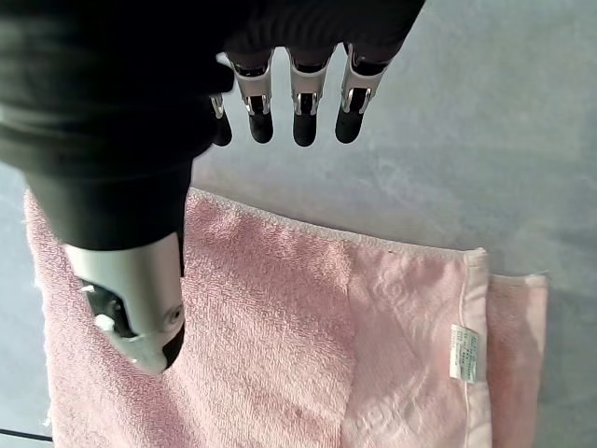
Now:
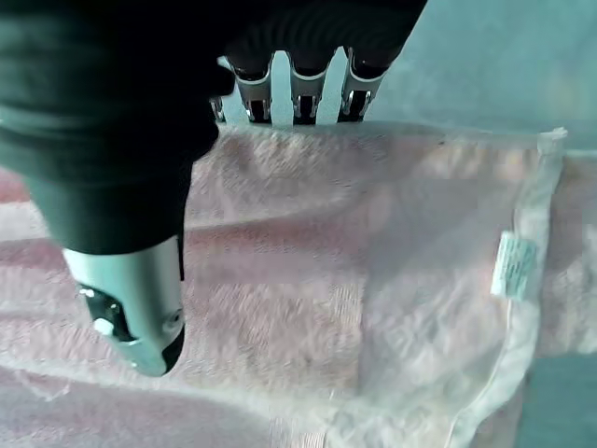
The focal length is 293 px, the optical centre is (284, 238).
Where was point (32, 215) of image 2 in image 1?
hidden
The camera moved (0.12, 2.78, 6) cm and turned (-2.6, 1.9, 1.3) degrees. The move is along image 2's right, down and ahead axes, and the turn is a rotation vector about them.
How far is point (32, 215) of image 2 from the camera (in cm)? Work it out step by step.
In image 1: hidden, so can't triangulate
Depth ≈ 12.8 cm
